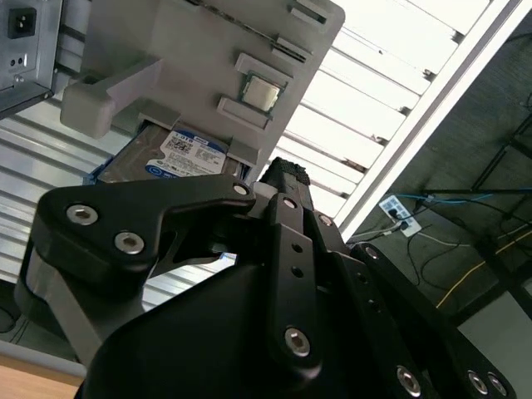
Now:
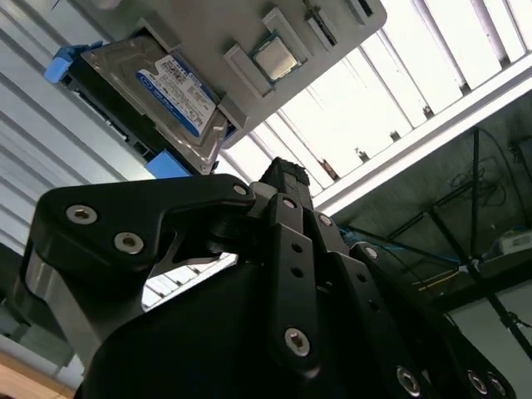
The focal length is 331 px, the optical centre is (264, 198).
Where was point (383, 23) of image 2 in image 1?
[343, 21]
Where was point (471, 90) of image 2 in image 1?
[465, 35]
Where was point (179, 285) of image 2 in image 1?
hidden
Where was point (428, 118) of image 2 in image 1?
[431, 80]
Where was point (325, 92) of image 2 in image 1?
[319, 100]
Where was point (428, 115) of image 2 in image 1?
[430, 77]
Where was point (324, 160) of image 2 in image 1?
[346, 159]
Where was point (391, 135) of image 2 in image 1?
[401, 110]
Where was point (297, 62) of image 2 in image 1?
[279, 88]
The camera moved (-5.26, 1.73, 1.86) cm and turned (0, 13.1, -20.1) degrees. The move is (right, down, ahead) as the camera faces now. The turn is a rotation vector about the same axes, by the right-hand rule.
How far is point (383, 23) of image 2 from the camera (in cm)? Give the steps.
Match in image 1: (343, 21)
Lens distortion: small
Without the rotation = (343, 21) rotated by (0, -13.1, 20.1) degrees = (320, 53)
Disparity in x = 320 - 383 = -63 px
Pixels from centre = 320 - 264 = 56 px
Depth = (focal length * move right - pixels from centre * move ahead) / disparity = (331 * (-5.26) - 56 * 1.86) / (-63) = (-1741.06 - 104.16) / (-63) = -1845.22 / (-63) = 29.3 cm
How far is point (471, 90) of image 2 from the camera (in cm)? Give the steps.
Match in image 1: (465, 35)
Lens distortion: small
Without the rotation = (465, 35) rotated by (0, -13.1, 20.1) degrees = (411, 111)
Disparity in x = 411 - 471 = -60 px
Pixels from centre = 411 - 264 = 147 px
Depth = (focal length * move right - pixels from centre * move ahead) / disparity = (331 * (-5.26) - 147 * 1.86) / (-60) = (-1741.06 - 273.42) / (-60) = -2014.48 / (-60) = 33.6 cm
